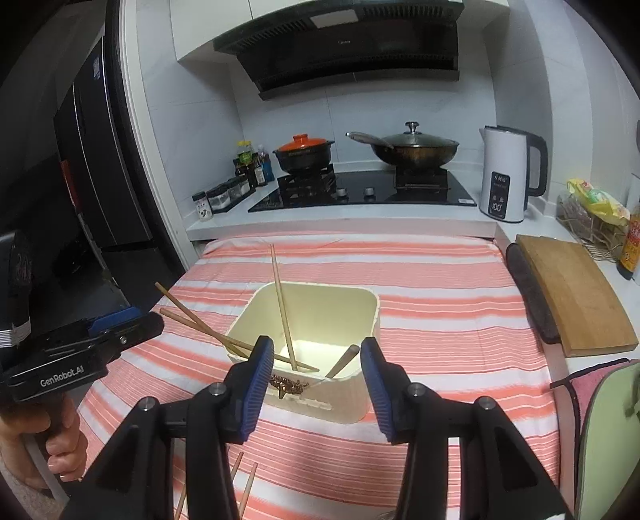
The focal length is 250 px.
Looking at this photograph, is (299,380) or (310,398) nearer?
(299,380)

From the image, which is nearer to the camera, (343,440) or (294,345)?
(343,440)

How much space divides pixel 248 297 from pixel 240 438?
463 mm

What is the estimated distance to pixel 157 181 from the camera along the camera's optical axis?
0.681m

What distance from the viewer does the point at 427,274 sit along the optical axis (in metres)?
0.473

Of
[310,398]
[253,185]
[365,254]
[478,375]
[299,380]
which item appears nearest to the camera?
[299,380]

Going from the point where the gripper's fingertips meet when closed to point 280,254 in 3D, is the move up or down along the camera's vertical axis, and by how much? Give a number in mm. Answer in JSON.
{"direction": "up", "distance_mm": 96}

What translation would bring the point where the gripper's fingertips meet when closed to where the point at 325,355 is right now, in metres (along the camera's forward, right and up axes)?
(0.233, 0.013, -0.083)

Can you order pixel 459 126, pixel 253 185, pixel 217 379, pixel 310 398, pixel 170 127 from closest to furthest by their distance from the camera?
pixel 310 398 < pixel 217 379 < pixel 170 127 < pixel 459 126 < pixel 253 185

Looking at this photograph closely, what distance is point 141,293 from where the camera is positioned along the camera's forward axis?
47.46 inches

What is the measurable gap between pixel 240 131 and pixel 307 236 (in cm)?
86.9

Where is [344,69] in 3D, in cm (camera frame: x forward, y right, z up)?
(73.3, 11.5, 84.3)

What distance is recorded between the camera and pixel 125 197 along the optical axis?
77.5cm

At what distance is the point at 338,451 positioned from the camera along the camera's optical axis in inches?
9.50

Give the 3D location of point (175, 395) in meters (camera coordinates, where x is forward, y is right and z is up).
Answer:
(0.336, -0.240, -0.202)

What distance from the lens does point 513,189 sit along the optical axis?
428mm

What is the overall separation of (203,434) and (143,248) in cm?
116.2

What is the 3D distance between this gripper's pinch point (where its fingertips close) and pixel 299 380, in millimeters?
110

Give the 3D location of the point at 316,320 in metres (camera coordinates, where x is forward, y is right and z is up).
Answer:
(0.348, 0.001, -0.062)

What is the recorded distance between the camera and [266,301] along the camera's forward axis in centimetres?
33.3

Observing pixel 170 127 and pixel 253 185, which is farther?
pixel 253 185

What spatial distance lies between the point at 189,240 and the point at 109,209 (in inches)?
22.21

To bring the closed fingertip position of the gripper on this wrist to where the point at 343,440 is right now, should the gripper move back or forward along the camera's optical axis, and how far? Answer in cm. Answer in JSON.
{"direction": "forward", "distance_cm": 12.3}

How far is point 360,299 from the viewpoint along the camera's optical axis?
298 millimetres

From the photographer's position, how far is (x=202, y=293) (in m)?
0.566

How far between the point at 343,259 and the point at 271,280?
6.88 inches

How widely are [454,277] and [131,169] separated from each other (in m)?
1.055
